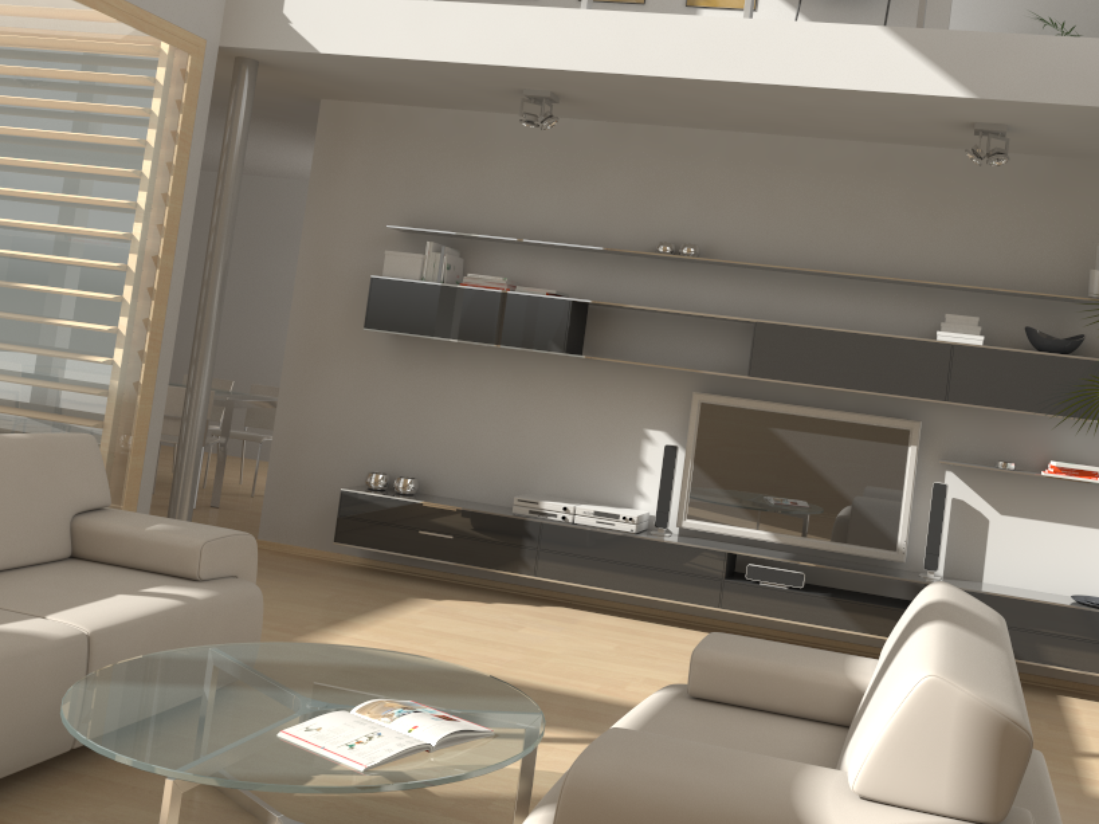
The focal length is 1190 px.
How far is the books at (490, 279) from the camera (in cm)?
668.5
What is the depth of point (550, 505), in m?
6.49
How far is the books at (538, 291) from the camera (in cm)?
661.5
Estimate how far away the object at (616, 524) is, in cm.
644.0
